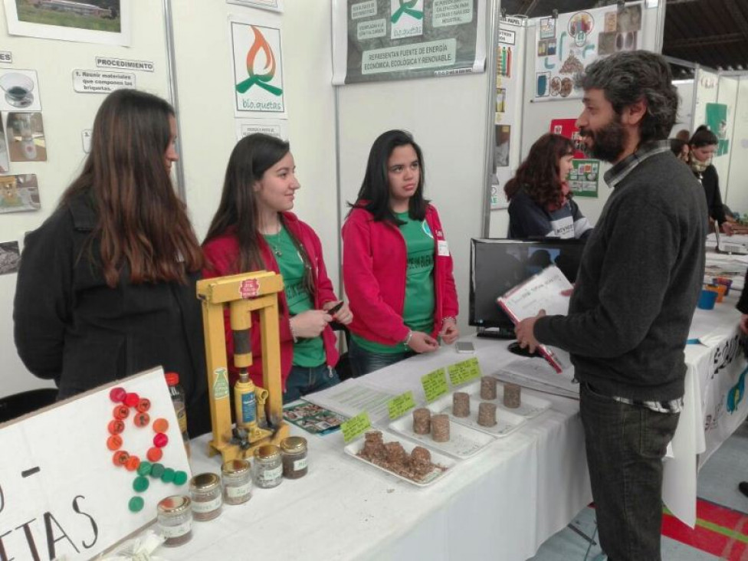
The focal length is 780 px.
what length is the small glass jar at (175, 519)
0.10 m.
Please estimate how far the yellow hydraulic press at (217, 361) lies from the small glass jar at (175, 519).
0.38 m.
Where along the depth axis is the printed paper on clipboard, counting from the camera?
2.38 m.
